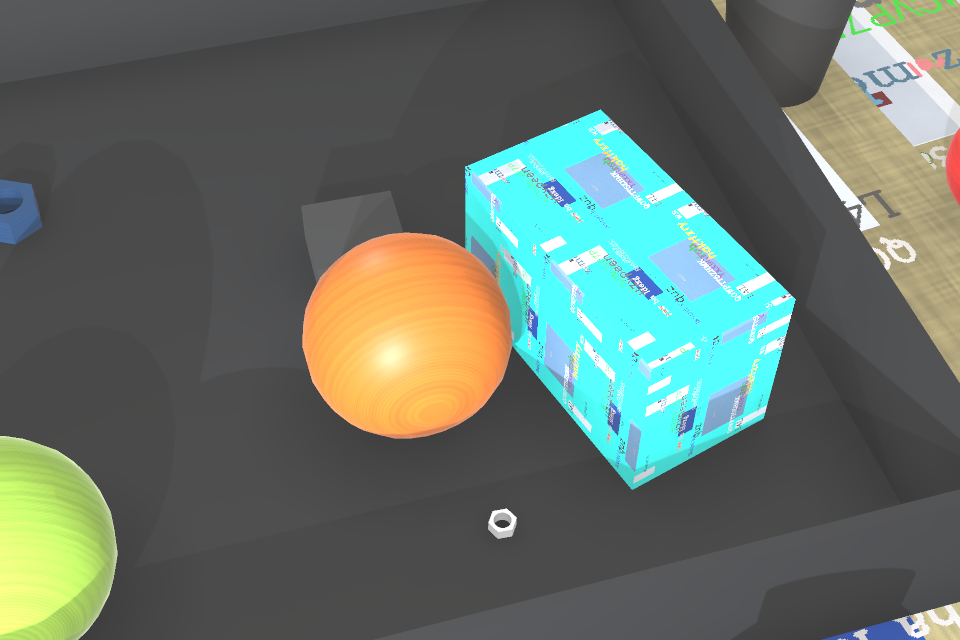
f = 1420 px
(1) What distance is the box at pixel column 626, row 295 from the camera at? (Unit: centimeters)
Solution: The camera is 52.3 centimetres from the box at pixel column 626, row 295.
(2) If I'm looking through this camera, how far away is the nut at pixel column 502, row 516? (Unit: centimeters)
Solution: It's 54.6 centimetres away.
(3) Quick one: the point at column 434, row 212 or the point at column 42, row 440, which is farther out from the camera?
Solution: My answer is the point at column 434, row 212.
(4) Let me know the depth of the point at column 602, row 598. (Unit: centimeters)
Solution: That's 44.6 centimetres.
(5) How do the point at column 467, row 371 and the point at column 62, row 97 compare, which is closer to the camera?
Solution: Should be the point at column 467, row 371.
